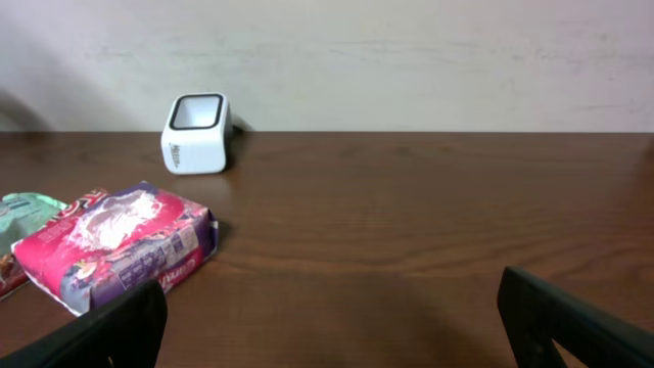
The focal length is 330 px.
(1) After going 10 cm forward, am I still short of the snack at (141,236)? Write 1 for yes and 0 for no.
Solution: 1
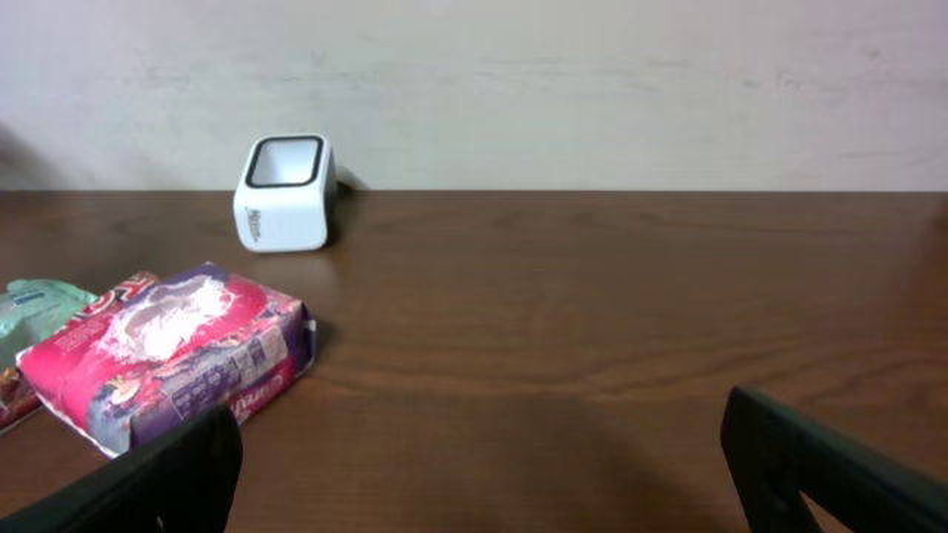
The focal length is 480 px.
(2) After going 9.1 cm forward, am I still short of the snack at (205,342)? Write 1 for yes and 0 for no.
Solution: 1
